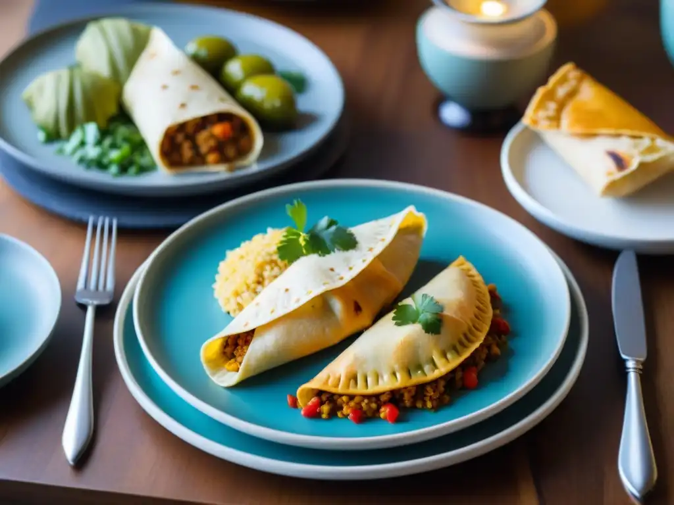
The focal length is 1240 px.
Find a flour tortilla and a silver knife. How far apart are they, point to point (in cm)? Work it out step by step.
Flour tortilla: at (322, 299), depth: about 74.4 cm
Silver knife: at (635, 358), depth: about 73.4 cm
Difference across the image: about 18.8 cm
Depth difference = 74.4 - 73.4 = 1.0 cm
Straight-line distance = sqrt(difference across the image^2 + depth difference^2) = sqrt(18.8^2 + 1.0^2) = 18.8 cm
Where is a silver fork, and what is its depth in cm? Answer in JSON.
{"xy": [89, 298], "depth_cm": 78.2}
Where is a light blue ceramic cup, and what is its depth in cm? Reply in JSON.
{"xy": [485, 58], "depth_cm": 91.1}
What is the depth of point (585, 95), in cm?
90.6
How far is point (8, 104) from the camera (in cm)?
95.3
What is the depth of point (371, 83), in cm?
103.7
